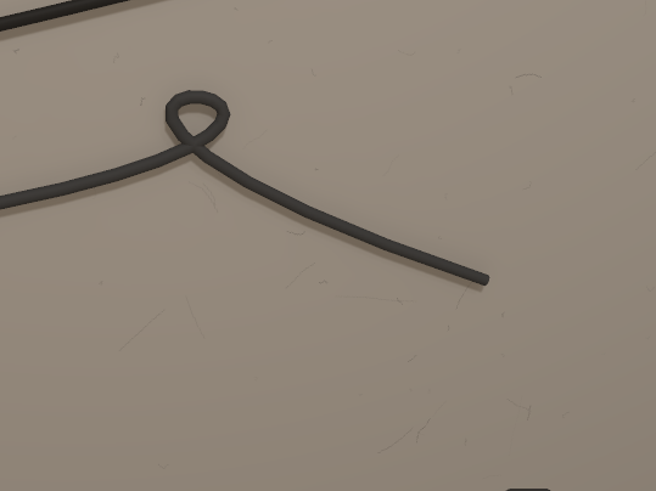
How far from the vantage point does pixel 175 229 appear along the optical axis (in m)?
0.298

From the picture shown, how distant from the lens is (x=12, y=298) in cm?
29.1

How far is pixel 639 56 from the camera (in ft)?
1.055

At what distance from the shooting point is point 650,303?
358 mm

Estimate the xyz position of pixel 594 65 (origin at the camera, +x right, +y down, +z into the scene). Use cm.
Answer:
(9.3, -6.3, 31.8)

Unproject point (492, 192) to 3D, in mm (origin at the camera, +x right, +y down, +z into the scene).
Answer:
(59, -19, 324)

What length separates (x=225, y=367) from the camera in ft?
1.048

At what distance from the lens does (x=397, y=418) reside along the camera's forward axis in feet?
1.134

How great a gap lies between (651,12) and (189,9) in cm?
16.1

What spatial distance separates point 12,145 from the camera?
0.901 ft

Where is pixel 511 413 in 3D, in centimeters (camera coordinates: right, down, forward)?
(7.2, 6.6, 35.9)

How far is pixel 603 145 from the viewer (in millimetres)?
329

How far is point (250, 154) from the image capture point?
29.6cm
